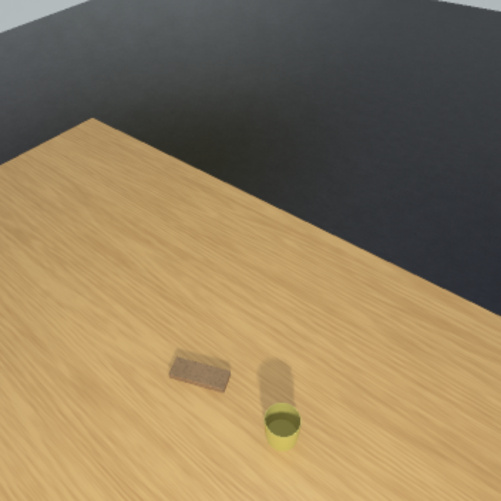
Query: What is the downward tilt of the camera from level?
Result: Roughly 45°.
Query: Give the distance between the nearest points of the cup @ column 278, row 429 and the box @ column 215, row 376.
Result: Roughly 0.087 m.
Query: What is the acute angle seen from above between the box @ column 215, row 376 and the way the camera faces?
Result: Roughly 73°.
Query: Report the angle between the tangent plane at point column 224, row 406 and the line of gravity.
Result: Roughly 90°.
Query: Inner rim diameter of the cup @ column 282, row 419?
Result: Roughly 0.050 m.
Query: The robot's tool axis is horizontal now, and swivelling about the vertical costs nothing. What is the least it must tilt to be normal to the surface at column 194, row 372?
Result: Roughly 89°.
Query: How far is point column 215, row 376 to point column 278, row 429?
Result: Roughly 0.129 m.
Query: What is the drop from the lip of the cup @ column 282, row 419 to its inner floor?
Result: Roughly 0.044 m.
